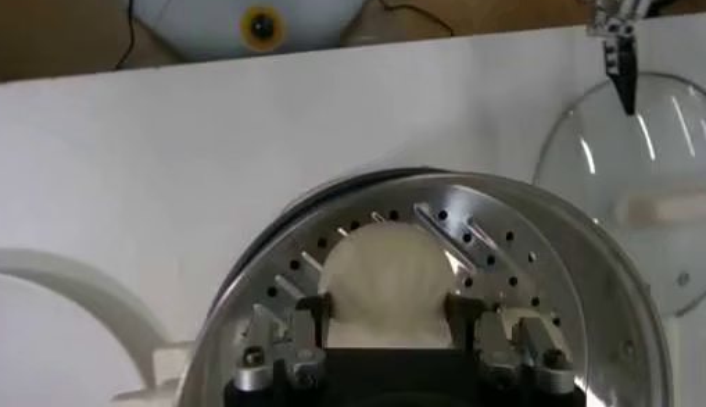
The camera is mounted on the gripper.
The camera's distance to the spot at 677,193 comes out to 17.9 inches.
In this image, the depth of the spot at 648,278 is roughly 20.1 inches.
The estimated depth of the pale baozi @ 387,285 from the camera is 8.9 inches.
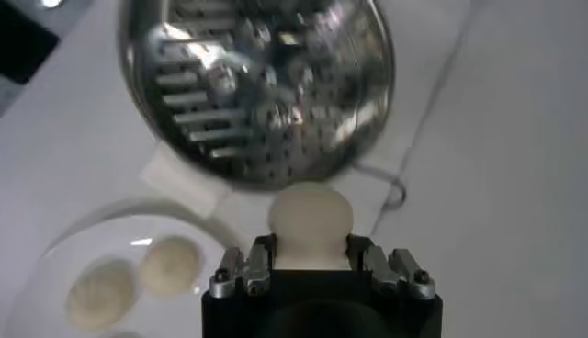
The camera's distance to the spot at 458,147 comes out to 25.4 inches.
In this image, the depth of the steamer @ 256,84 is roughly 15.3 inches.
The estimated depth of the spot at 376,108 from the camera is 16.3 inches.
